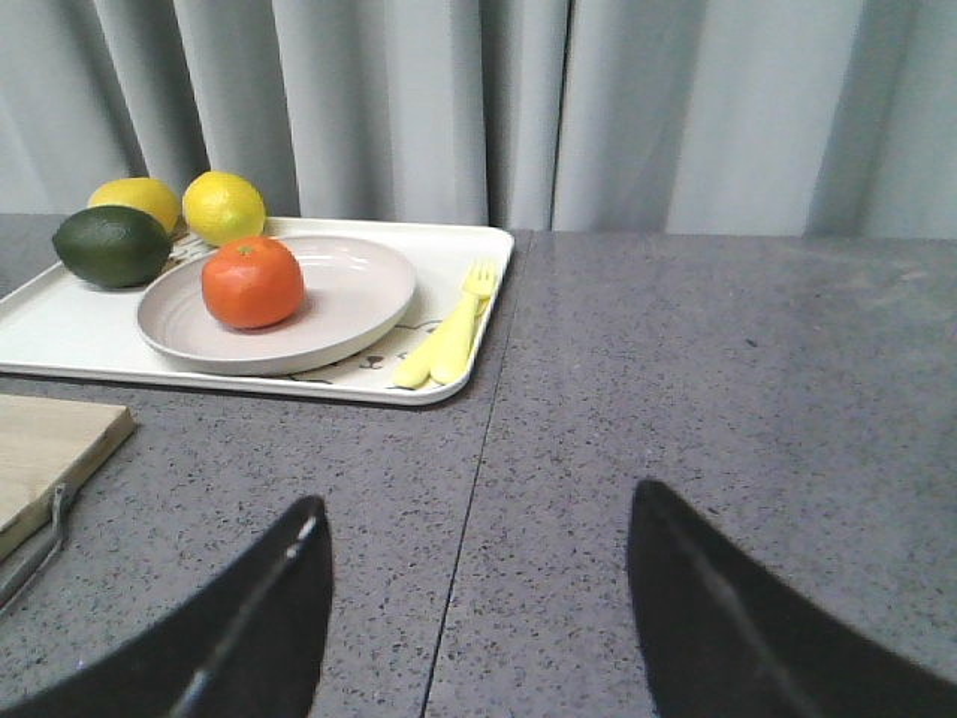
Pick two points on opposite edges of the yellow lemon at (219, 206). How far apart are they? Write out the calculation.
Physical size ≈ 6.6 cm
Edges: (184, 217), (260, 194)
Size in the image = √((260 - 184)² + (217 - 194)²) = 79 px
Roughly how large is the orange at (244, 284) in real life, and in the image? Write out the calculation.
Physical size ≈ 6.9 cm
Edges: (202, 294), (301, 271)
Size in the image = √((301 - 202)² + (294 - 271)²) = 102 px
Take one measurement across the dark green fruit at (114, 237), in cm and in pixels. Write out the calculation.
Physical size ≈ 6.5 cm
Edges: (92, 282), (129, 208)
Size in the image = √((129 - 92)² + (282 - 208)²) = 83 px
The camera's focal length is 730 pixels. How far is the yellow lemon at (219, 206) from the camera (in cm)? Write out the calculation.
Distance = focal length × physical size / size in the image = 730 × 6.6 / 79 = 61.0 cm
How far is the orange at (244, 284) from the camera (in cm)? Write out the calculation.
Distance = focal length × physical size / size in the image = 730 × 6.9 / 102 = 49.4 cm
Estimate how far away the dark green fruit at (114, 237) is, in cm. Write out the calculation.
Distance = focal length × physical size / size in the image = 730 × 6.5 / 83 = 57.2 cm
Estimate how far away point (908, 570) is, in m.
0.33
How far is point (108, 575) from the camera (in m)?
0.35
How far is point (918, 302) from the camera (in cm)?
54.6
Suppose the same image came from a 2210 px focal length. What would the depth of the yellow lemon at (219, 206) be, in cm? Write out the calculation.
Distance = focal length × physical size / size in the image = 2210 × 6.6 / 79 = 184.6 cm
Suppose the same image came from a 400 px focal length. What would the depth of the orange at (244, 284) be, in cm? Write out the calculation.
Distance = focal length × physical size / size in the image = 400 × 6.9 / 102 = 27.1 cm
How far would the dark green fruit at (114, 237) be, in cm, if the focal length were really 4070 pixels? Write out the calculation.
Distance = focal length × physical size / size in the image = 4070 × 6.5 / 83 = 318.7 cm
